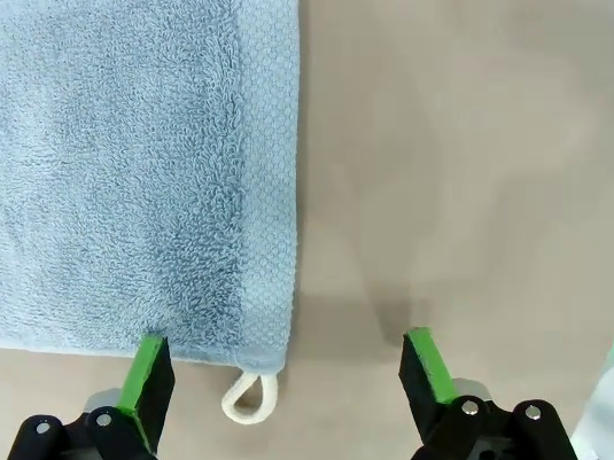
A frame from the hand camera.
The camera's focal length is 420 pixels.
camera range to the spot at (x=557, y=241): 14.1 centimetres
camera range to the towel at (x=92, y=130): 12.2 centimetres
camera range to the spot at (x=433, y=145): 12.8 centimetres
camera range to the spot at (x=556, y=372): 16.5 centimetres
